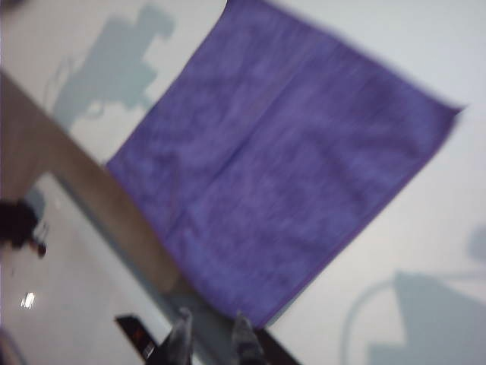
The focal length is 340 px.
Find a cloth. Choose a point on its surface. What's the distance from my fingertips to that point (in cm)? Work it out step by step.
Where the fingertips would meet: pixel (215, 316), depth ≈ 9.6 cm
Cloth: pixel (281, 168), depth ≈ 35.5 cm
Forward = object depth − fingertip depth = 35.5 − 9.6 = 25.9 cm
Right of the fingertips ≈ 4.4 cm
Down from the fingertips ≈ -5.1 cm
Distance = √(forward² + right² + down²) = √(25.9² + 4.4² + (-5.1)²) = 26.8 cm
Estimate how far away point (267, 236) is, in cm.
34.5
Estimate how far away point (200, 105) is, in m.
0.426
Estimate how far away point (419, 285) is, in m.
0.277
